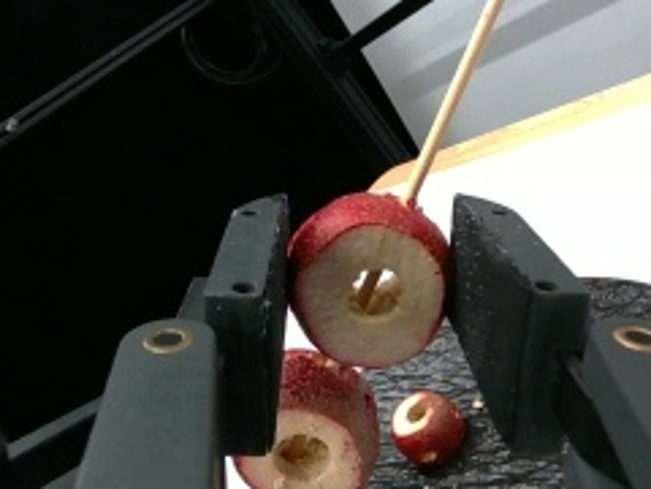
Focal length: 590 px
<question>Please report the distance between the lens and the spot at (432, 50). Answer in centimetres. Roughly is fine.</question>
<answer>168 centimetres</answer>
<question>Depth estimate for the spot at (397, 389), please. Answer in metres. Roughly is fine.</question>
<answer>0.28 metres</answer>
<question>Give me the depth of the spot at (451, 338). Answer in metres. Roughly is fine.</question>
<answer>0.28 metres</answer>
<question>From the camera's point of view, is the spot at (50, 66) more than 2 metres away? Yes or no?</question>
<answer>No</answer>
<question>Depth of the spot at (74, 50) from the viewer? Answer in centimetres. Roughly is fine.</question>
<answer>135 centimetres</answer>
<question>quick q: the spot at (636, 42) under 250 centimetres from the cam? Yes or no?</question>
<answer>Yes</answer>
